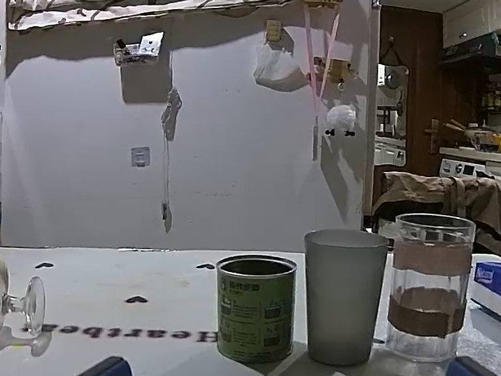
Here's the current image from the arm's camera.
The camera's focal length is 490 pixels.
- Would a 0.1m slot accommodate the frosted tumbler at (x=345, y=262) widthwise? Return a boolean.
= True
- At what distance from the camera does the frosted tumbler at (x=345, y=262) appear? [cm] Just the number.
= 39.8
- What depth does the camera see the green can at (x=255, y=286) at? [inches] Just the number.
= 16.1
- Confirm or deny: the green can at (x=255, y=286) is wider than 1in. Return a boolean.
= True
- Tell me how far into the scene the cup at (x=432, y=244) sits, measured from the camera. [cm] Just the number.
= 41.0
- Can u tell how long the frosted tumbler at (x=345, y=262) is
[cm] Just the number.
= 12.3
